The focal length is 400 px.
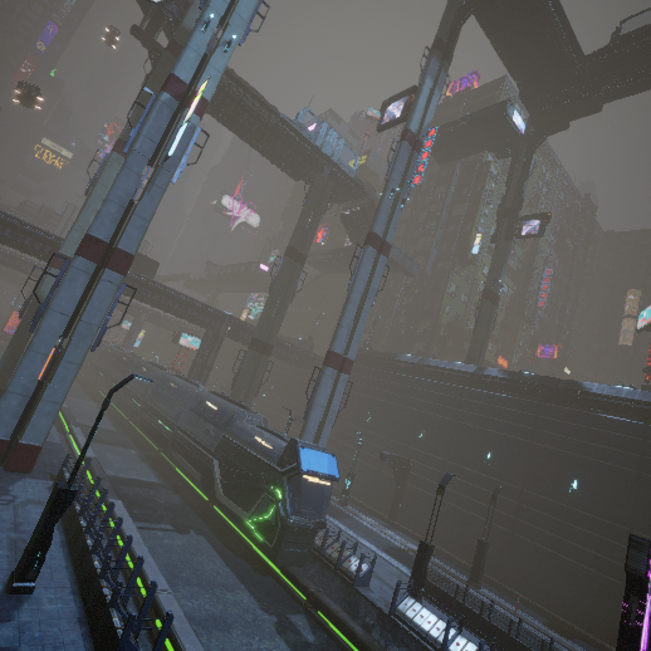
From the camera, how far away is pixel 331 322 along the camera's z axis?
72819mm

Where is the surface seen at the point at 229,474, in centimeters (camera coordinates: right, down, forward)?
(-518, 793, 2189)

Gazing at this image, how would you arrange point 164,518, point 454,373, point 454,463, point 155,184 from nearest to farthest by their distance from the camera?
point 155,184 < point 164,518 < point 454,463 < point 454,373

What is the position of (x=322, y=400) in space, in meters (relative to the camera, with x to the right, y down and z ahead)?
(-0.22, 4.78, 26.34)

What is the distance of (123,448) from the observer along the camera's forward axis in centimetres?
3029

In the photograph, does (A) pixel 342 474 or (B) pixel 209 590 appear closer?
(B) pixel 209 590

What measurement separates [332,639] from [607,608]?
17.4m

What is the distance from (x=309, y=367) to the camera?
48.7 meters

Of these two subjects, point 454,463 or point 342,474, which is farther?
point 342,474

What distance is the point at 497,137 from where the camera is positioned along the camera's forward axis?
4500 cm

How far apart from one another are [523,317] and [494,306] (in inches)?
1106

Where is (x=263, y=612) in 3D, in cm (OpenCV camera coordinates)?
(-230, 1051, 1526)

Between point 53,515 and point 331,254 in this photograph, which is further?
point 331,254

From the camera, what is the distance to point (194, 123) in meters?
19.9

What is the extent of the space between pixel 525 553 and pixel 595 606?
159 inches

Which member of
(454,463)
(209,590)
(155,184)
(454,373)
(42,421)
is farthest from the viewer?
(454,373)

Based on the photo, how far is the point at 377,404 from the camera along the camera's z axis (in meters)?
39.4

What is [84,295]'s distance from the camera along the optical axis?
704 inches

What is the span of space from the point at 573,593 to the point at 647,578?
15.4 meters

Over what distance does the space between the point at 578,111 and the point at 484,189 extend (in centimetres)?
1718

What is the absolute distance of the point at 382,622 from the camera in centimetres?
1603

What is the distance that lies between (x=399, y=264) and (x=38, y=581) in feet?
144

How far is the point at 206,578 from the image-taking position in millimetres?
16142
